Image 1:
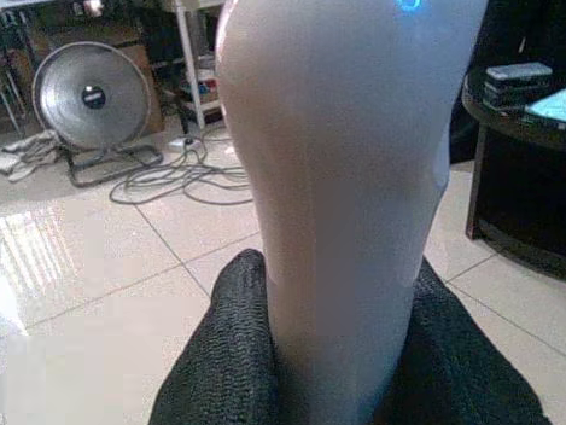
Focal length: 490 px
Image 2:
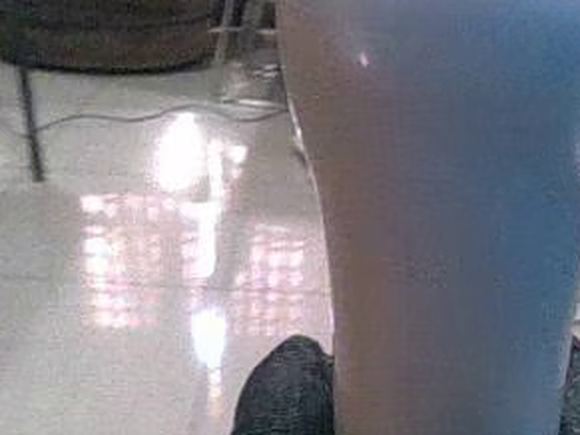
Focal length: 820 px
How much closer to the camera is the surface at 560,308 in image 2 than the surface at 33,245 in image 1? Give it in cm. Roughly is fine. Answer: 152 centimetres.
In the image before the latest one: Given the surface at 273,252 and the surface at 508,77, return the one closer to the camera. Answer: The surface at 273,252.
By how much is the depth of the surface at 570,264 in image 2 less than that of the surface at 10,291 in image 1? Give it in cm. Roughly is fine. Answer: 133 centimetres.
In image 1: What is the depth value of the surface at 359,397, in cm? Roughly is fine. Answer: 7 centimetres.
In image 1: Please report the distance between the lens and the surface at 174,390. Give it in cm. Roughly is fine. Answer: 6 centimetres.
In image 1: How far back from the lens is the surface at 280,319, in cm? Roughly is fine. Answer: 6 centimetres.
